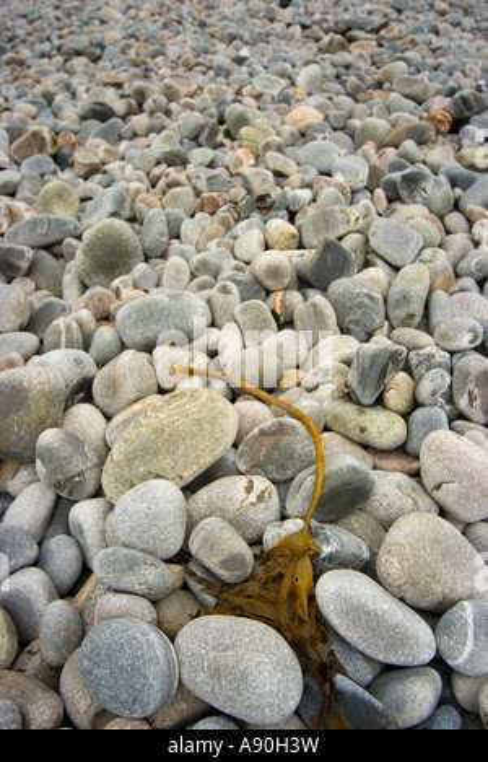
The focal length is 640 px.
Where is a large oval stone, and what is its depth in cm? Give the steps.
Position in the image: (171, 440)
Opposite edges: (103, 481), (231, 406)
Size in the image = sqrt((231 - 103)**2 + (481 - 406)**2) = 148 px
True size ~ 18.0 cm
Depth = focal length * true size / size in the image = 640 * 18.0 / 148 = 77.8 cm
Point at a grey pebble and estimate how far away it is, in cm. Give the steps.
Position in the image: (241, 665)
Opposite edges: (179, 634), (298, 700)
Size in the image = sqrt((298 - 179)**2 + (700 - 634)**2) = 136 px
True size ~ 12.7 cm
Depth = focal length * true size / size in the image = 640 * 12.7 / 136 = 59.8 cm
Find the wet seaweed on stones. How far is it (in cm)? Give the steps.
Position in the image: (287, 582)
Opposite edges: (241, 380), (319, 728)
Size in the image = sqrt((319 - 241)**2 + (728 - 380)**2) = 357 px
True size ~ 36.9 cm
Depth = focal length * true size / size in the image = 640 * 36.9 / 357 = 66.2 cm
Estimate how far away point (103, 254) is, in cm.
107.7
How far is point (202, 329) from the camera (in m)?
0.935
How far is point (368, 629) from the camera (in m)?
0.624
